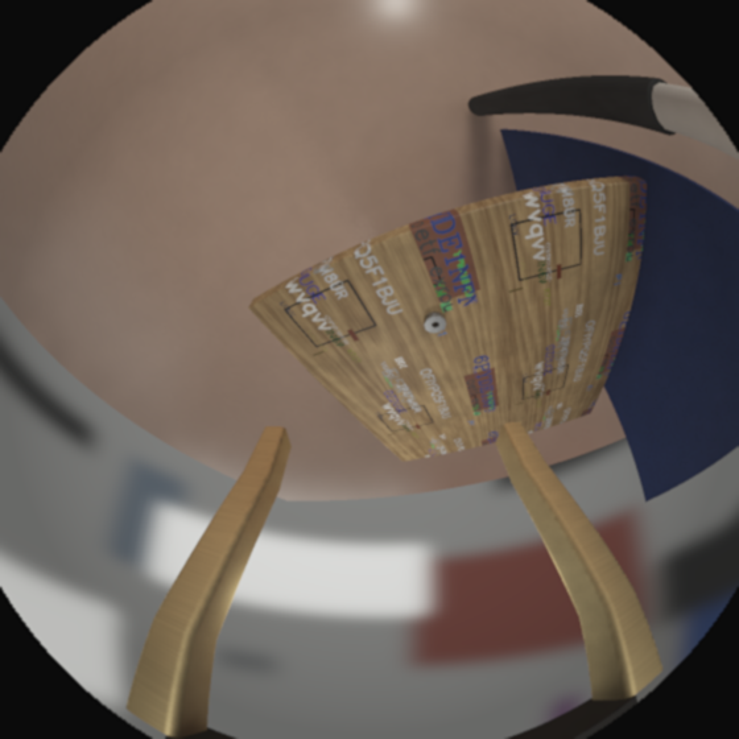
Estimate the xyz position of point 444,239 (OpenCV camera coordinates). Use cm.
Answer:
(9.5, -16.5, 30.2)

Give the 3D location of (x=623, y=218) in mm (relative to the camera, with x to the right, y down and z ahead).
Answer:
(379, -225, 219)

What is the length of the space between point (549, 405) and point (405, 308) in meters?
0.52

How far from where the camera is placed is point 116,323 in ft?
4.72

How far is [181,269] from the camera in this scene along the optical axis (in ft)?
3.83

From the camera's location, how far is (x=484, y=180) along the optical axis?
0.84 metres

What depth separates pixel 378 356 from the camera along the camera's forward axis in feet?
1.56

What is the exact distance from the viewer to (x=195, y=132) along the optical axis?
62.8cm

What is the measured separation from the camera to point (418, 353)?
0.46 meters

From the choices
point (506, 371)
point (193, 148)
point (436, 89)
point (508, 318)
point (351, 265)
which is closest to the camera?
point (351, 265)

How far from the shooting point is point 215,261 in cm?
115.6

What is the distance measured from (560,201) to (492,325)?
0.23 m

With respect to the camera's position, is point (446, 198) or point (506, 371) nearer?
point (506, 371)

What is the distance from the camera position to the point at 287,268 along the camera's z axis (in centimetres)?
121.4

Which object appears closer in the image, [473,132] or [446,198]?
[473,132]

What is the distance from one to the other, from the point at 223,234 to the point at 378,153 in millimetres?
801

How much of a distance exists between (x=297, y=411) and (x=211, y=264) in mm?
1442
